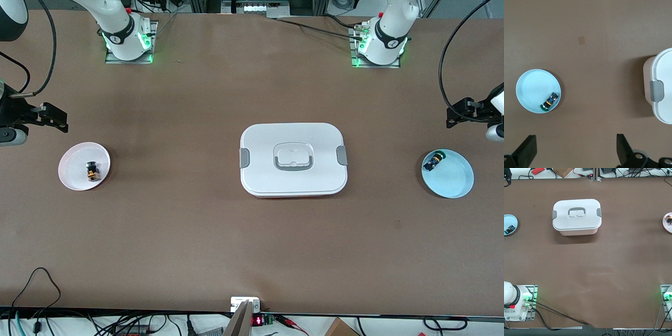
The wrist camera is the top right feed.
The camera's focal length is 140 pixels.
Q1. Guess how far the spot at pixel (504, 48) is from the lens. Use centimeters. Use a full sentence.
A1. Seen from the camera, the spot at pixel (504, 48) lies at a depth of 54.2 centimeters.

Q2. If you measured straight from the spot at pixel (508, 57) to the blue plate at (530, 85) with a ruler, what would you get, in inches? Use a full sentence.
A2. Taking depth into account, the spot at pixel (508, 57) and the blue plate at (530, 85) are 5.8 inches apart.

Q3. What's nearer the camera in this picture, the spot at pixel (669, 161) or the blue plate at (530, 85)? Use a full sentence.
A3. Checking the spot at pixel (669, 161) against the blue plate at (530, 85), the one with less depth is the spot at pixel (669, 161).

